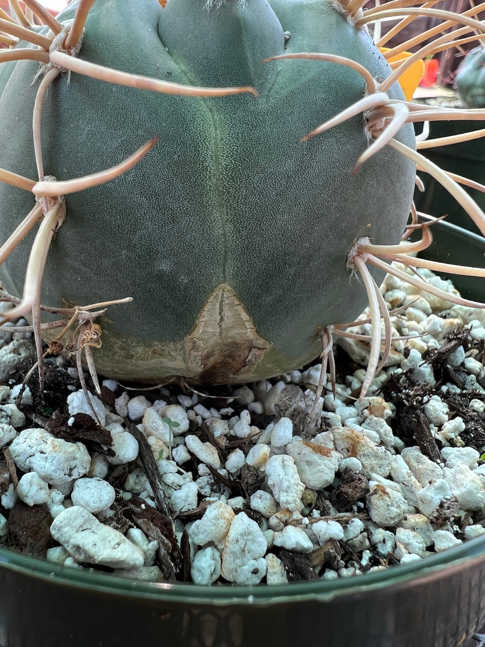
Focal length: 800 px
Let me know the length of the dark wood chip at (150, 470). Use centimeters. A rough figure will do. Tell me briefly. around 2 cm
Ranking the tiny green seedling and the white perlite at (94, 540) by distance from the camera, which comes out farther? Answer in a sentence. The tiny green seedling is further away.
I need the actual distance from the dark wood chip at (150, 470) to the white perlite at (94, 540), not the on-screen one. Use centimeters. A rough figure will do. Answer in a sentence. I'd say 2 cm.
